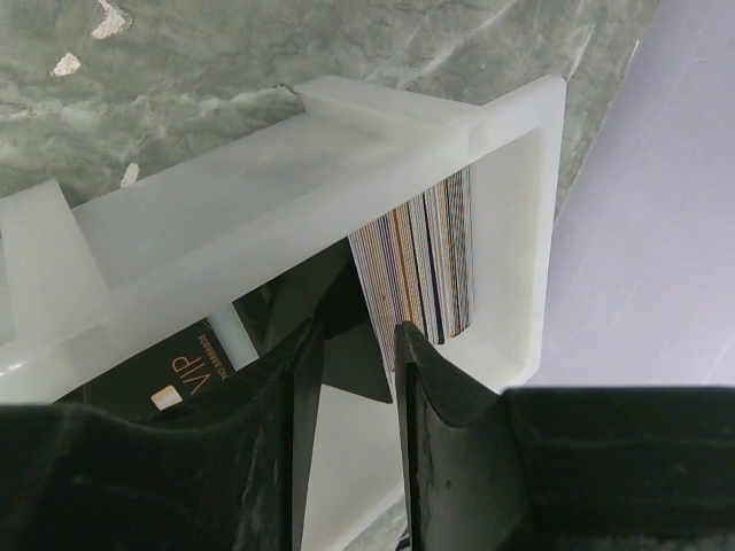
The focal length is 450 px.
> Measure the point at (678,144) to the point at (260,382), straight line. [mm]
341
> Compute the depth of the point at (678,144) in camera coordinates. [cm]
31.2
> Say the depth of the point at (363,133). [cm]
13.8
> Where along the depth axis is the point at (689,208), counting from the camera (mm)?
304
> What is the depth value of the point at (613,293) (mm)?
333
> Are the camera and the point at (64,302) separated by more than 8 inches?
no
